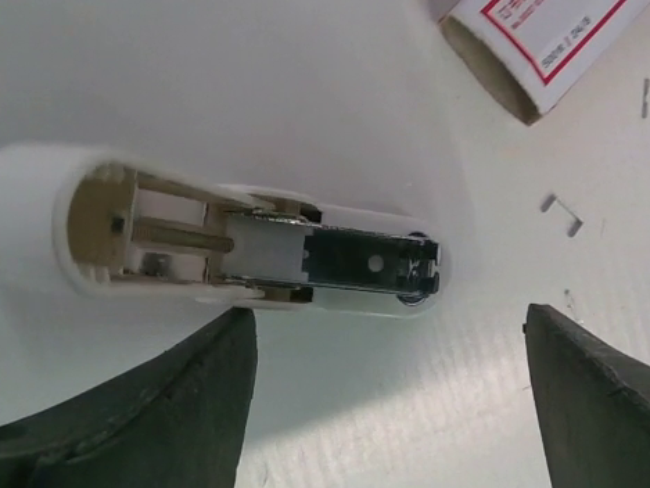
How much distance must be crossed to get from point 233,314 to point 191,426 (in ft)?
0.13

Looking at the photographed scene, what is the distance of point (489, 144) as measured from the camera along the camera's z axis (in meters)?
0.17

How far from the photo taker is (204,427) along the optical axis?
0.365 feet

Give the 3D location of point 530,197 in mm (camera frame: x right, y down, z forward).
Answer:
(61, -14, 173)

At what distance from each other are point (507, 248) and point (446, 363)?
1.52 inches

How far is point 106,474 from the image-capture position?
0.249 feet

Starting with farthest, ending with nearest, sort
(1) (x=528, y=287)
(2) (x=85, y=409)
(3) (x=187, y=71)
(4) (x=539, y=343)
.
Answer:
(1) (x=528, y=287)
(3) (x=187, y=71)
(4) (x=539, y=343)
(2) (x=85, y=409)

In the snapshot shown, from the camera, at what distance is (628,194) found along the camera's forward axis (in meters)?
0.18

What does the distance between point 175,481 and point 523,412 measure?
117 millimetres

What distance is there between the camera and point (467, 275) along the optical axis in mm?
171

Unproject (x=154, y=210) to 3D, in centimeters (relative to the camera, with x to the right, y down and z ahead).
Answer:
(-3.2, -0.6, 11.9)

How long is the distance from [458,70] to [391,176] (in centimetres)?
3.6

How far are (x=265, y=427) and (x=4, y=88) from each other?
104mm

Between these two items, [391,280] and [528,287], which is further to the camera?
[528,287]

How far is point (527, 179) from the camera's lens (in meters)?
0.17

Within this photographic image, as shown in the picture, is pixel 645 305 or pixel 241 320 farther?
pixel 645 305

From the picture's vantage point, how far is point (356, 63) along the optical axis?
0.16 meters

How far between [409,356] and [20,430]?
0.11 m

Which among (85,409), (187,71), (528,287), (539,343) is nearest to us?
(85,409)

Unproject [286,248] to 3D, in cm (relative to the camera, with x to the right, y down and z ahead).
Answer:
(-0.8, 0.1, 14.0)

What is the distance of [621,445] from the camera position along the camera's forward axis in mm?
82

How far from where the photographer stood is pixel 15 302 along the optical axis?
0.15 meters

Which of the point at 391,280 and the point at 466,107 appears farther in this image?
the point at 466,107
